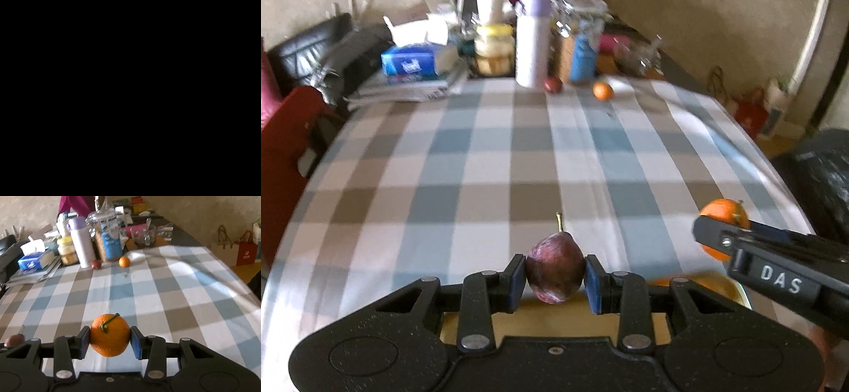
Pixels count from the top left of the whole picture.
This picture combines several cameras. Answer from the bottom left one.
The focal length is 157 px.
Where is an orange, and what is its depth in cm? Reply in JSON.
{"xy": [109, 335], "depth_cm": 12.1}
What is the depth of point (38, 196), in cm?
133.9
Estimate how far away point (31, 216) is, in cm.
147.4
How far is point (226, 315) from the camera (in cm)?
27.0
